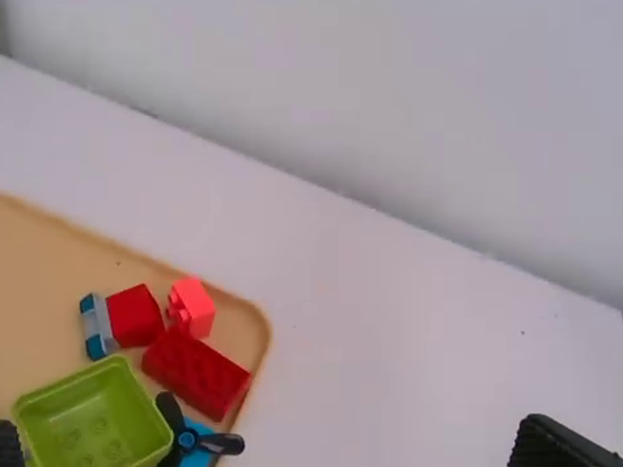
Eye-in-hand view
distance gripper fingertips→the black propeller at <185, 442>?
a: 10 centimetres b: 47 centimetres c: 22 centimetres
Answer: c
Is the green block at <92, 429> inside 40 centimetres of the manipulator's finger tips?
a: Yes b: No
Answer: a
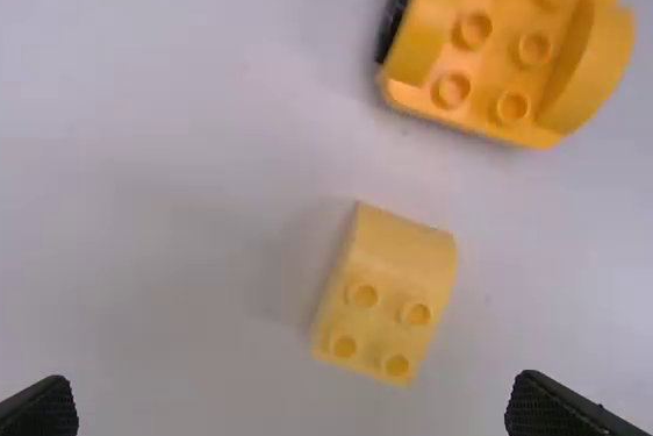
distance gripper fingertips→the block?
a: 3 centimetres b: 5 centimetres
Answer: b
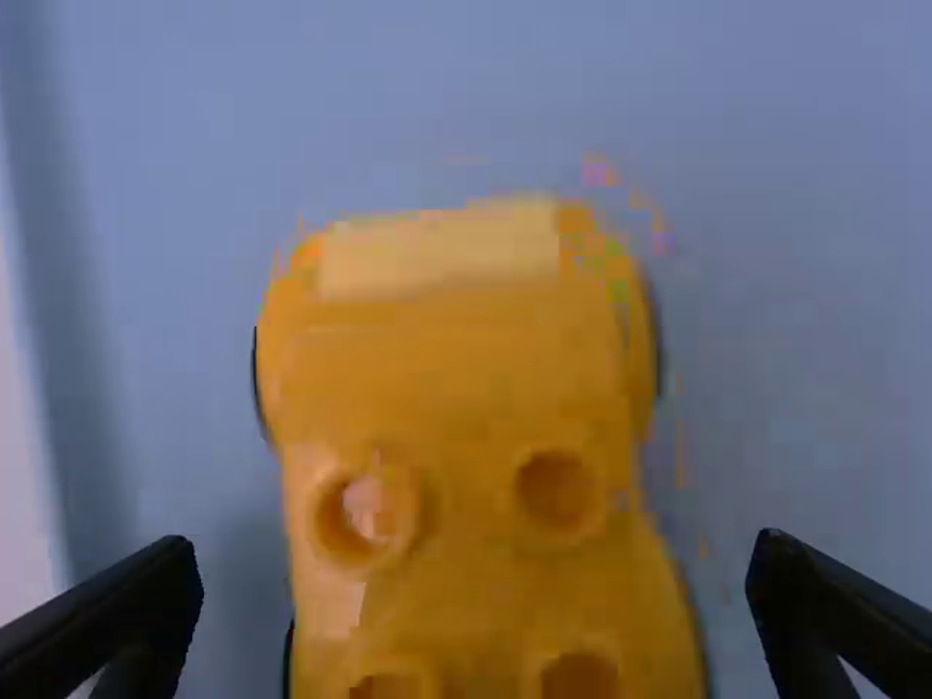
distance gripper fingertips→the taxi at <457, 436>?
a: 8 centimetres b: 4 centimetres
Answer: b
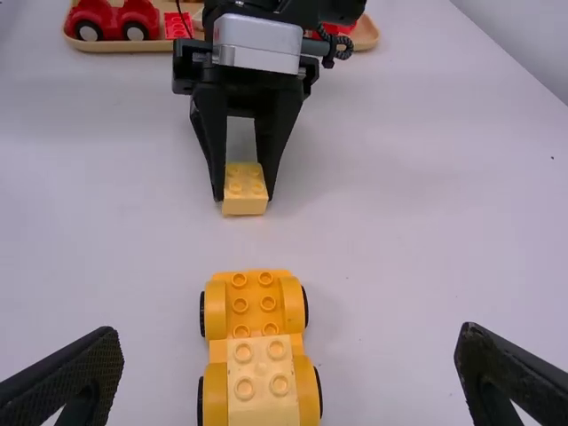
distance gripper fingertips→the light yellow block at <263, 377>?
a: 34 centimetres b: 8 centimetres c: 70 centimetres d: 16 centimetres
Answer: b
